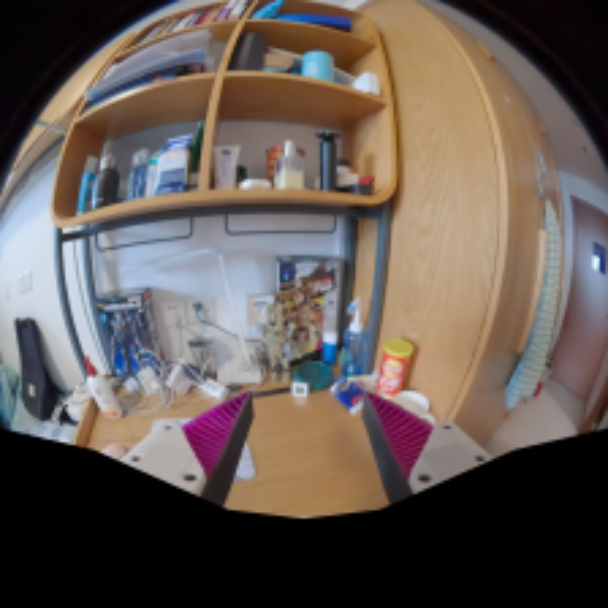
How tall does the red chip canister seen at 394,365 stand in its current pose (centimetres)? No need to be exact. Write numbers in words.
twenty-two centimetres
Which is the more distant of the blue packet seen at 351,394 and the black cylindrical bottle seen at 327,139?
the blue packet
